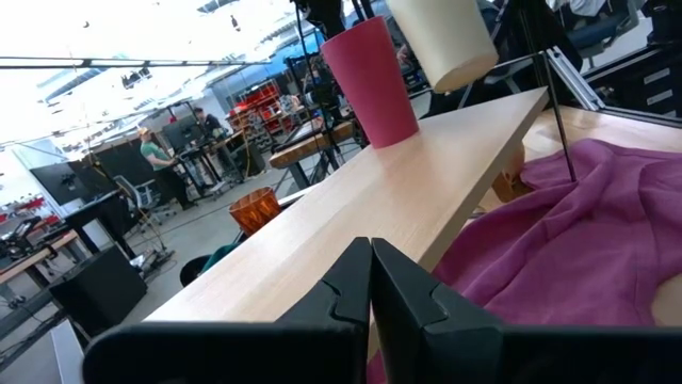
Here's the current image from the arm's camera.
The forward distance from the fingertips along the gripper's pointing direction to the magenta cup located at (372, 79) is 0.30 metres.
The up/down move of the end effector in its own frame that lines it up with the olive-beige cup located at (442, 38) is 0.08 metres up.
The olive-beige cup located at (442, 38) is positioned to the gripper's right.
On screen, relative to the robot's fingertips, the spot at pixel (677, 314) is lower.
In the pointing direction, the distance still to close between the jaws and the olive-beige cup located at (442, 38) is 0.23 metres.
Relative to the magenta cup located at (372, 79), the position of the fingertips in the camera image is lower.
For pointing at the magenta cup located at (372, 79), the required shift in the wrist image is up.
